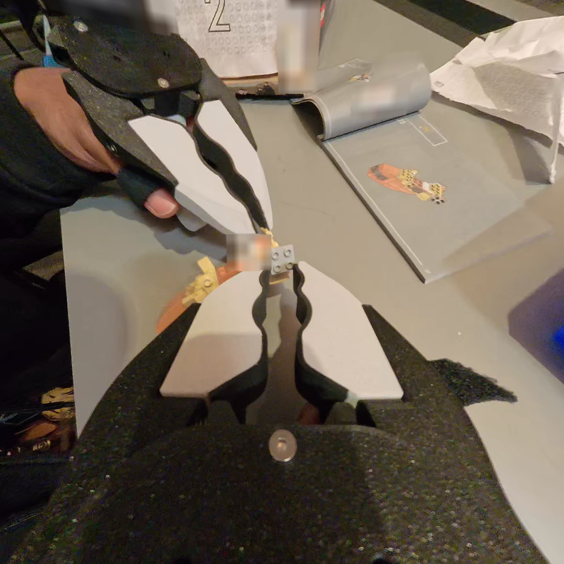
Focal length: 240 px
> I want to know how far pixel (338, 189) is from pixel (561, 23). Use cm.
34.0
> Tell me how far into the scene pixel (105, 385) sits, measured from the camera. Use cm.
16.4
> Checking: how far is pixel (448, 411) from pixel (180, 392), in cm?
7.0
> So how far away from us is pixel (528, 349) in this picture, in cm?
16.2
> How far into the scene is pixel (448, 411), counting from the camera, in cm?
6.0
> Can you tell how far pixel (180, 392) is from the camera, in cm?
6.3
> What's the z-distance of pixel (561, 23) from the camera, in cm?
27.3
> Say the depth of pixel (433, 242). Use cm.
19.9
